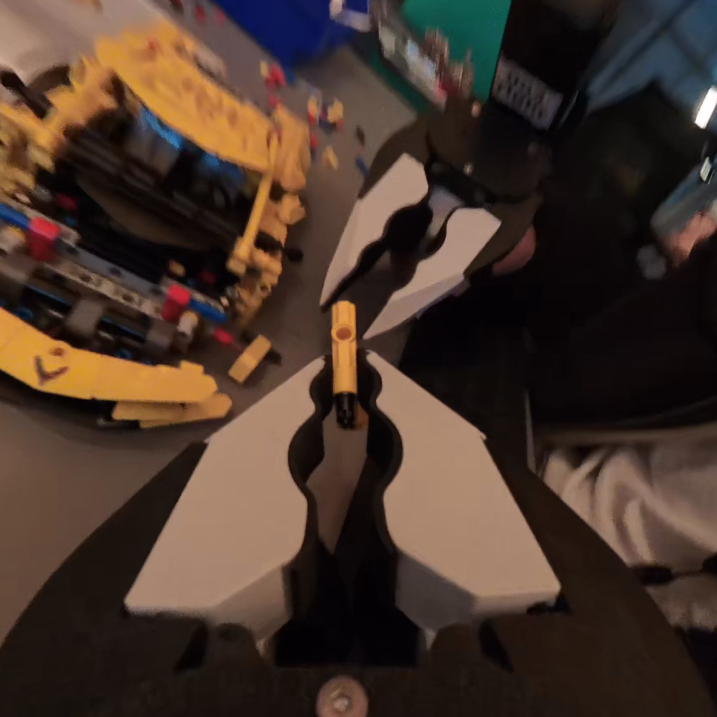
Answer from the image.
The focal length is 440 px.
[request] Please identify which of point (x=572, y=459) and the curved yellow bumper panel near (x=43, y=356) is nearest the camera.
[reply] The curved yellow bumper panel near (x=43, y=356) is closest.
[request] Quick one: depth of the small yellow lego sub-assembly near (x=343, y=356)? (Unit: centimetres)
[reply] The camera is 13.1 cm from the small yellow lego sub-assembly near (x=343, y=356).
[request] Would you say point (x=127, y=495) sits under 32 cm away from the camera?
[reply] yes
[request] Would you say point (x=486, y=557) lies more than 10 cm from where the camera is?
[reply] no
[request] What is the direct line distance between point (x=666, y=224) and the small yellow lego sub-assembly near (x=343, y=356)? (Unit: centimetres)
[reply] My estimate is 534.3 cm.
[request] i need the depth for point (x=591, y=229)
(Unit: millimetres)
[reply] About 377 mm.
